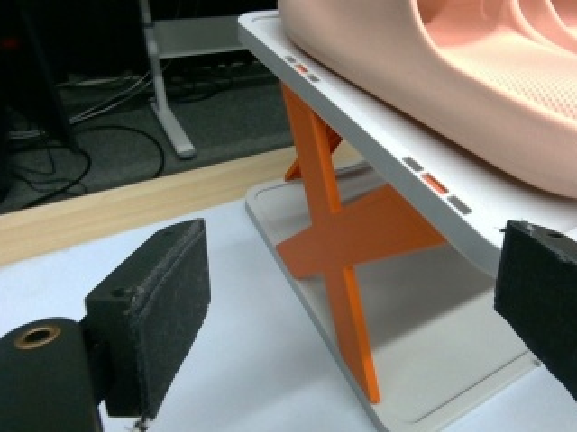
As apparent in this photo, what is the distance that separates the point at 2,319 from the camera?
0.955ft

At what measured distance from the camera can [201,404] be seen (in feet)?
0.824

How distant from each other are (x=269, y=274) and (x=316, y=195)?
0.118m

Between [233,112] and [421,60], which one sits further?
[233,112]

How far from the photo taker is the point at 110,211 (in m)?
0.407

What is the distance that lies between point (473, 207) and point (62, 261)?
319mm

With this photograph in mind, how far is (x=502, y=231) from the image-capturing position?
0.417 ft

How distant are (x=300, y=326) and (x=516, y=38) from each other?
0.751ft

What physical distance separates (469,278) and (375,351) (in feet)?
0.373

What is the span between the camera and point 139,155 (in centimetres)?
156.8

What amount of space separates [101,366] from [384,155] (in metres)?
0.128

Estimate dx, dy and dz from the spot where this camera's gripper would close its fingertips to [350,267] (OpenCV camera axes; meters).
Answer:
(0.018, 0.022, 0.113)

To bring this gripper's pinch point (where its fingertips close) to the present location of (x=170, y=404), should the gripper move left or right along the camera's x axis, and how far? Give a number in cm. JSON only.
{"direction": "left", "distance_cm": 9.2}

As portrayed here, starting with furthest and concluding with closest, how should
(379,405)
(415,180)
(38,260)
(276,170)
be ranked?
(276,170)
(38,260)
(379,405)
(415,180)

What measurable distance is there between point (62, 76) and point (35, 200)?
0.871 meters

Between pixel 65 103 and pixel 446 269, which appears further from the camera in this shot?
pixel 65 103

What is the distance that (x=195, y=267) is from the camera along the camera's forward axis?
0.291ft

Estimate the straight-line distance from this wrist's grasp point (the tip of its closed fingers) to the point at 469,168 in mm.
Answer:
77

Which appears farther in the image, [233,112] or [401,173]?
[233,112]

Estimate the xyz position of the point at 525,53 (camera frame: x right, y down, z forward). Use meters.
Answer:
(0.114, -0.079, 0.179)

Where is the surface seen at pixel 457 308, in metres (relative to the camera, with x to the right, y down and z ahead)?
(0.133, 0.073, 0.299)

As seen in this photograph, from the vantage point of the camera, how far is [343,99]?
0.620 ft

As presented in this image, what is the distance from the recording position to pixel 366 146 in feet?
0.557

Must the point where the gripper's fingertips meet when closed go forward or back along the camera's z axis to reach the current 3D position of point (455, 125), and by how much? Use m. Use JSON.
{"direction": "forward", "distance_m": 0.044}

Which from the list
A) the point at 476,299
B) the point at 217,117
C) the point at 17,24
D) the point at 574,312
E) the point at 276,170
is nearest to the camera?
the point at 574,312

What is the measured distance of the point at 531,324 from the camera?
7.9 centimetres

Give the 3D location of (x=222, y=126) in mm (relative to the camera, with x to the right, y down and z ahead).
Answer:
(-284, -393, 1751)
